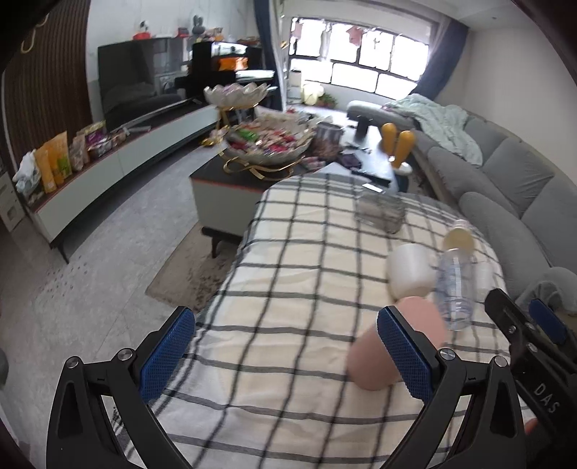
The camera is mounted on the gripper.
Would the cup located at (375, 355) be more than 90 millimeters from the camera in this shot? Yep.
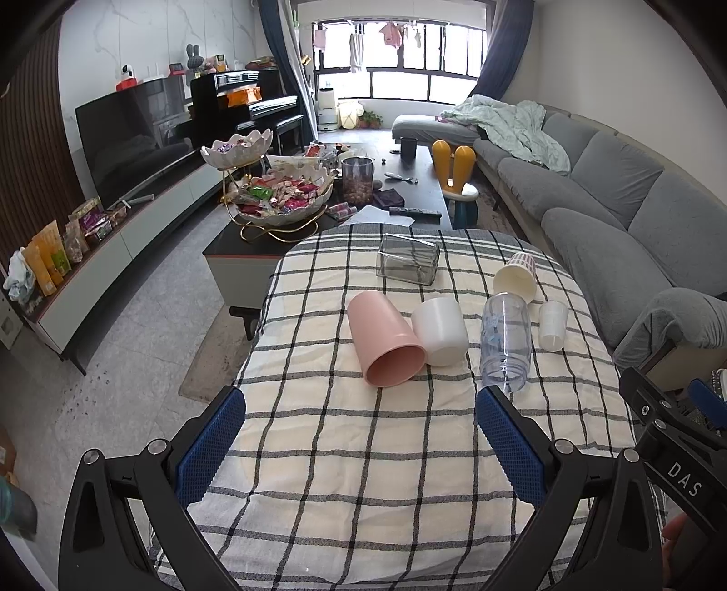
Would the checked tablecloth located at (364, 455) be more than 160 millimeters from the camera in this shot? Yep.
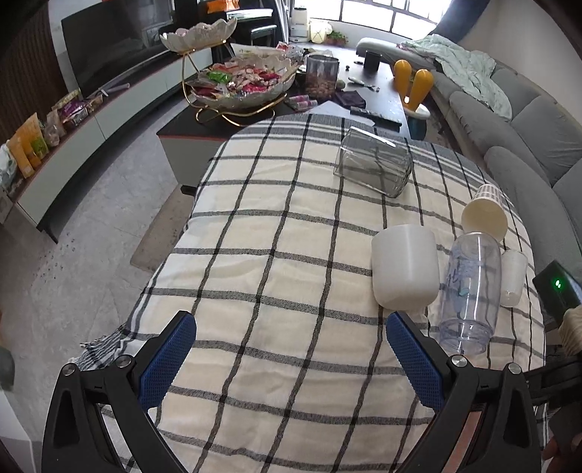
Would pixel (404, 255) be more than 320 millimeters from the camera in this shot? Nope.
